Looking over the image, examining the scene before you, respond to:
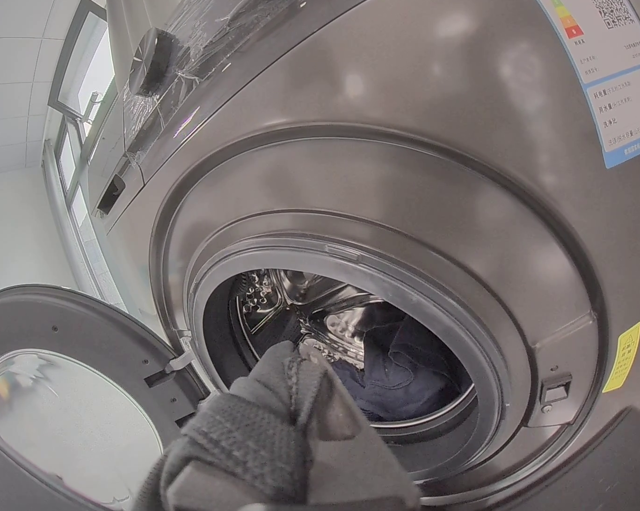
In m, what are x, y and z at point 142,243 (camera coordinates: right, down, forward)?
(-0.208, -0.009, 0.241)

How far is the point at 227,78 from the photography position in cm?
11.7

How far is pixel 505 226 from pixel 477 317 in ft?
0.177

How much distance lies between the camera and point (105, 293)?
7.803ft

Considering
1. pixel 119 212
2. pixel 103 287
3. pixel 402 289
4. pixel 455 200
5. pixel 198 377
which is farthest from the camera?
pixel 103 287

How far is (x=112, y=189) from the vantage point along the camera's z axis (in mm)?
225

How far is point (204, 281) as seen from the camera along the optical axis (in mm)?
211

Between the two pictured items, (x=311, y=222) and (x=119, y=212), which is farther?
(x=119, y=212)

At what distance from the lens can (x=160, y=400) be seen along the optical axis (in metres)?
0.261

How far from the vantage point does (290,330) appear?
21.64 inches

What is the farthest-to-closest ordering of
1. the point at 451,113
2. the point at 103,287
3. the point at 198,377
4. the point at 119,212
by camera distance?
the point at 103,287 > the point at 198,377 > the point at 119,212 > the point at 451,113

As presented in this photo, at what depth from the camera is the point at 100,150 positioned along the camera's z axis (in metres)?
0.225

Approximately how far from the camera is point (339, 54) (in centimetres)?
9.2

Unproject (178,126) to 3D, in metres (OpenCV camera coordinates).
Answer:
(-0.105, -0.095, 0.147)

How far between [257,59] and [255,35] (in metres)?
0.015

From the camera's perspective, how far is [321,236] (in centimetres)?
14.9

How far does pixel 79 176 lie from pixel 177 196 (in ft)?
10.307

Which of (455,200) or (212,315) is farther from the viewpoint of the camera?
(212,315)

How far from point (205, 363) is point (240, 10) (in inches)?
14.14

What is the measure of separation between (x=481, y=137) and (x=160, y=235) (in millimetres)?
273

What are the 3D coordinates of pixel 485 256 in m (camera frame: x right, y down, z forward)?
(0.085, 0.003, 0.115)

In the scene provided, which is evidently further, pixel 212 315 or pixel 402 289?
pixel 212 315

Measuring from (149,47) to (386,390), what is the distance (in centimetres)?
52.8
